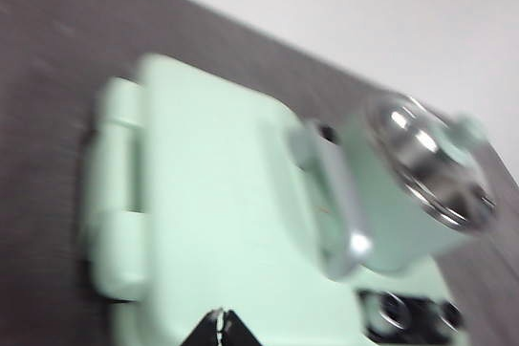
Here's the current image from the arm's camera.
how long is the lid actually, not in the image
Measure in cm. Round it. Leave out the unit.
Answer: 15
